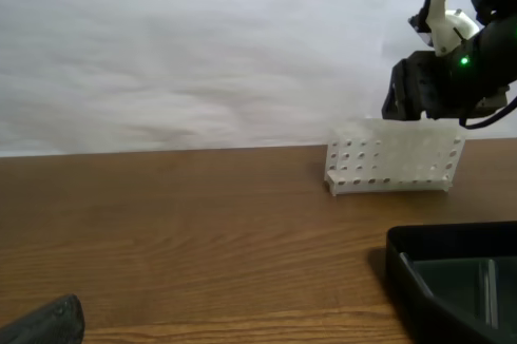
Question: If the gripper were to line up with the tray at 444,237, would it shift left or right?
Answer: right

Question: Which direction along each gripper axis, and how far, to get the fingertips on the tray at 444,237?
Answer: right by 0.191 m; down by 0.128 m; forward by 0.237 m

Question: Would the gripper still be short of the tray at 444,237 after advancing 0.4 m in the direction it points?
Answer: no

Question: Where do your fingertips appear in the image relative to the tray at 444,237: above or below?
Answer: below

